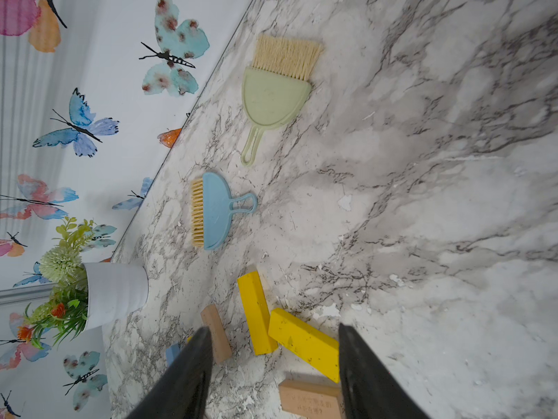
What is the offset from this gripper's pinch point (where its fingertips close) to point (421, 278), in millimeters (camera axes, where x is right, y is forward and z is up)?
(123, 107, -4)

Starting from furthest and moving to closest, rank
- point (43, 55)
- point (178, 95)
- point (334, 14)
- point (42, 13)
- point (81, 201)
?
point (81, 201)
point (178, 95)
point (43, 55)
point (42, 13)
point (334, 14)

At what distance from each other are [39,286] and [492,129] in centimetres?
110.6

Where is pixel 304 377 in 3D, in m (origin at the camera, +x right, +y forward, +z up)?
(0.028, 0.269, -0.178)

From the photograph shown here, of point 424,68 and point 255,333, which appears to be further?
point 255,333

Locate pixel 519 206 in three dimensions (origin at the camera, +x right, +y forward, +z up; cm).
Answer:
(16.5, 16.9, 0.2)

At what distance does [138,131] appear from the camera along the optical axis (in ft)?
1.521

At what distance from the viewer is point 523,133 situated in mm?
169

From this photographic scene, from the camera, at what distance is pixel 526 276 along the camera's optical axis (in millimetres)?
165

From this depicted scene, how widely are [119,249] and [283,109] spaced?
2.146 ft

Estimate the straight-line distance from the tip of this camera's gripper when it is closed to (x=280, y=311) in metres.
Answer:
0.195

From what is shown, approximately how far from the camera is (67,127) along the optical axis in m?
0.402

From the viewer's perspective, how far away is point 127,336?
593 mm

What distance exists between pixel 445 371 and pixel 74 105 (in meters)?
0.586

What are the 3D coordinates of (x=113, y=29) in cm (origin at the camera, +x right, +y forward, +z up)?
(-24.1, 32.6, 24.3)

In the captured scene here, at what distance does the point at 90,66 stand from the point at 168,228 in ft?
0.934

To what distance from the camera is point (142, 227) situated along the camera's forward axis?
565 millimetres

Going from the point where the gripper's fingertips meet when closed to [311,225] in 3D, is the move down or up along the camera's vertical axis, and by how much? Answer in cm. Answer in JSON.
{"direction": "up", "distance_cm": 3.3}

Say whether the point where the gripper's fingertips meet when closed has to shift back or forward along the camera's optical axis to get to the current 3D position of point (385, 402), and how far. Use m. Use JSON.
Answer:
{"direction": "back", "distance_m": 0.033}

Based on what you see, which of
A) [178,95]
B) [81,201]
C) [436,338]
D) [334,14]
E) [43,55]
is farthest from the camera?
[81,201]

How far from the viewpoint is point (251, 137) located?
33.3 centimetres

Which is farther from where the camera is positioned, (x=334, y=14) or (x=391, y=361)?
(x=334, y=14)

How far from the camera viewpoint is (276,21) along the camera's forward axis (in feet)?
1.030

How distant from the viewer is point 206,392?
0.089 metres

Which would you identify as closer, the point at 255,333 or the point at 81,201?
the point at 255,333

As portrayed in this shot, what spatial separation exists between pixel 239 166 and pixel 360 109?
7.21 inches

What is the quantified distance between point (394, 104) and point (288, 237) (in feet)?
0.554
